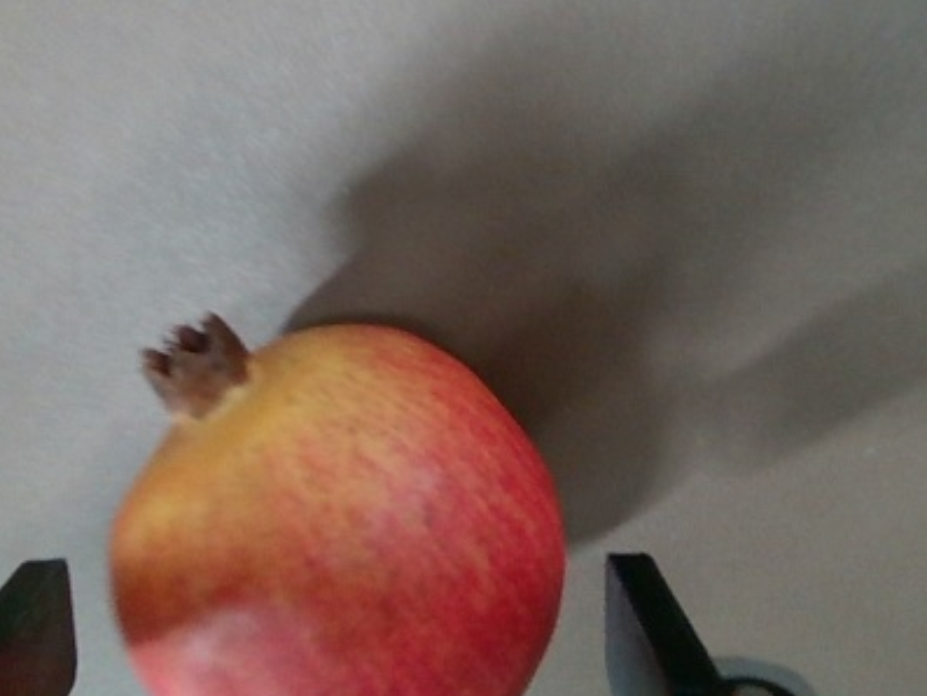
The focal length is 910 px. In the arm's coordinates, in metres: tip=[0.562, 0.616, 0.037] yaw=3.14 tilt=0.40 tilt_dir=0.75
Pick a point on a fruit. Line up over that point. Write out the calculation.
Fruit: pixel (339, 545)
Going straight down, the gripper lands at: (340, 573)
Error right in the image ≈ 0.011 m
Error up in the image ≈ 0.030 m
Image right, in the arm's axes = (cos(yaw), sin(yaw)) = (cos(3.14), sin(3.14)) = (-1.000, 0.002)
Image up, in the arm's axes = (-sin(yaw), cos(yaw)) = (-0.002, -1.000)
Move = error right × image right + error up × image up = 0.011 × (-1.000, 0.002) + 0.030 × (-0.002, -1.000) = (-0.011, -0.030) m
Goal = tip + move = (0.562, 0.616) + (-0.011, -0.030) = (0.551, 0.586) m
Length of the move = √((-0.011)² + (-0.030)²) = 0.032 m
Lined up before moving (within 0.02 m)? 0.032 ≥ 0.02, so no
